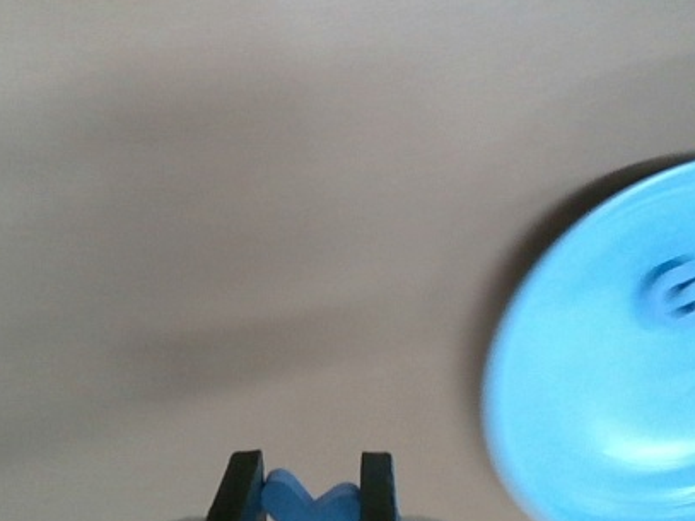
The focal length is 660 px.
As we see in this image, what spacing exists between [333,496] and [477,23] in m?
0.184

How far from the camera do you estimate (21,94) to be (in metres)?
0.252

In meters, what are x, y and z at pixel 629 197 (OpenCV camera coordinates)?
(0.111, -0.025, 0.258)

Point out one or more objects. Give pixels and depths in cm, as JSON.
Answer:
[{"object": "blue plate", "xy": [692, 364], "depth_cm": 30.2}]

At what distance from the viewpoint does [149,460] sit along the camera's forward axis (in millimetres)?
310

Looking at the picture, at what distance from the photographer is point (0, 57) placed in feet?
0.812

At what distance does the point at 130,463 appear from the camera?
0.310 metres

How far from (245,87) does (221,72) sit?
0.035 feet

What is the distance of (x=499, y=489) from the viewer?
0.324m

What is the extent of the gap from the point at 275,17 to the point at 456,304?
0.462 ft

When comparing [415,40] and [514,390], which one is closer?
[415,40]

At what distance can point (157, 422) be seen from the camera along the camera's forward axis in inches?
11.96

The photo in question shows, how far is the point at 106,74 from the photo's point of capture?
25.1 centimetres

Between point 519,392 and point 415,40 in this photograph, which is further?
point 519,392

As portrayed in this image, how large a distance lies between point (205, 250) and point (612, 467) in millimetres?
216

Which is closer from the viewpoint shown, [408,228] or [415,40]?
[415,40]

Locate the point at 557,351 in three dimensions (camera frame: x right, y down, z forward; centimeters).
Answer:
(9.3, 4.0, 29.3)

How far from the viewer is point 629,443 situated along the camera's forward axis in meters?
0.314
